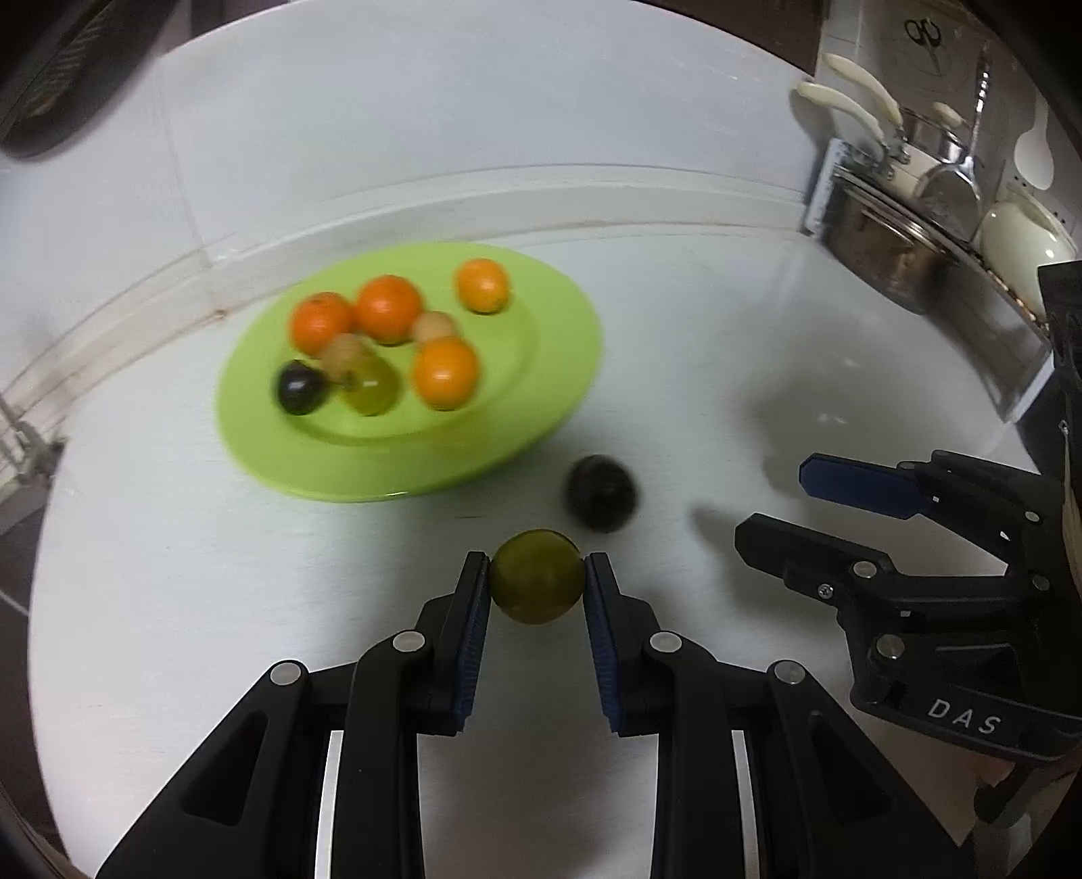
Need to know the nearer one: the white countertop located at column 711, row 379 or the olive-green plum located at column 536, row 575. the olive-green plum
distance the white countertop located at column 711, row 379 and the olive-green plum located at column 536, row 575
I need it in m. 0.170 metres
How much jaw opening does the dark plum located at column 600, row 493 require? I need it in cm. 2.9 centimetres
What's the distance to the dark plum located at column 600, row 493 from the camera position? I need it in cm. 14.8 centimetres
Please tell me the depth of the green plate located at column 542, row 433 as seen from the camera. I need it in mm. 164 millimetres
